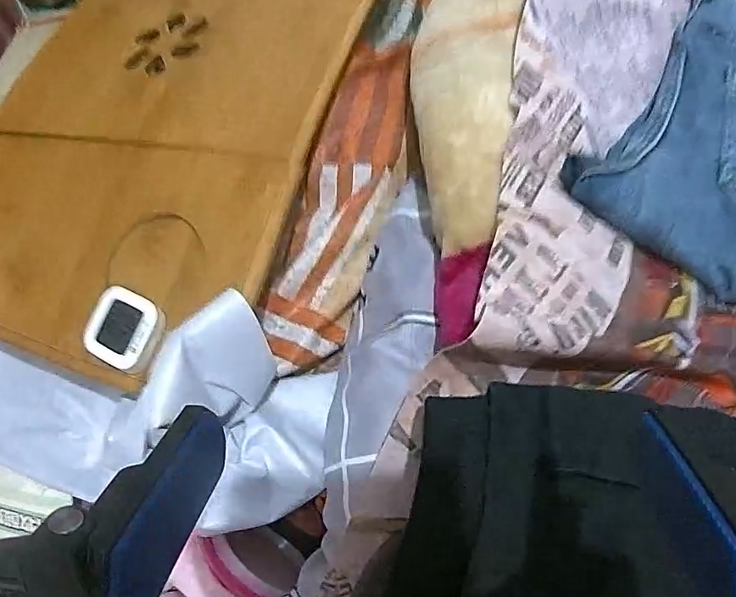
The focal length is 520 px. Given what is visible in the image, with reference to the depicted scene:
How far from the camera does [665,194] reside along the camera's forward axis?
9.68 inches

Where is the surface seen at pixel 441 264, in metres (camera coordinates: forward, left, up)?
(0.270, -0.038, 0.018)

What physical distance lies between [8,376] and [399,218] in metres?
0.36

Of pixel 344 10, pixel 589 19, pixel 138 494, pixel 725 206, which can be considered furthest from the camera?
pixel 344 10

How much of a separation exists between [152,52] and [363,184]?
0.727 feet

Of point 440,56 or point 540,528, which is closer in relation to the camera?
point 540,528

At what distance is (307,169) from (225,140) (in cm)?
6.1

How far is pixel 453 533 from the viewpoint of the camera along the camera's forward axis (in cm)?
16.3

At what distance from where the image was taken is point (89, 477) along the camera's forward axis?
339mm

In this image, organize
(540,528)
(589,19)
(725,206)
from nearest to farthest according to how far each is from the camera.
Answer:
(540,528)
(725,206)
(589,19)

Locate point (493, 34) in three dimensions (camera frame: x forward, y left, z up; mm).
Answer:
(318, -82, 181)

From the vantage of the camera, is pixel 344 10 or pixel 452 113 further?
pixel 344 10

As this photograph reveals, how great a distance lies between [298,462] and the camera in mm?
280

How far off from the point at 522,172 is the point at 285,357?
177 millimetres

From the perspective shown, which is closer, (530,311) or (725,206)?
(530,311)

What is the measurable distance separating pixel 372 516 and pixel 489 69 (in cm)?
26.3

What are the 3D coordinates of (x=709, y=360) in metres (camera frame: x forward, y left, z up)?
(0.224, -0.172, -0.034)

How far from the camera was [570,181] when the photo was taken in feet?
0.83

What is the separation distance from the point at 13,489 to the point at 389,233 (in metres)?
0.38

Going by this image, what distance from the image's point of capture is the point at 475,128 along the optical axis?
0.28 meters

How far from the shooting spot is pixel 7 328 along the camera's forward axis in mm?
295

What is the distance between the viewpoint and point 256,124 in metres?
0.33

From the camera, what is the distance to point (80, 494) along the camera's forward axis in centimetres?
33.6
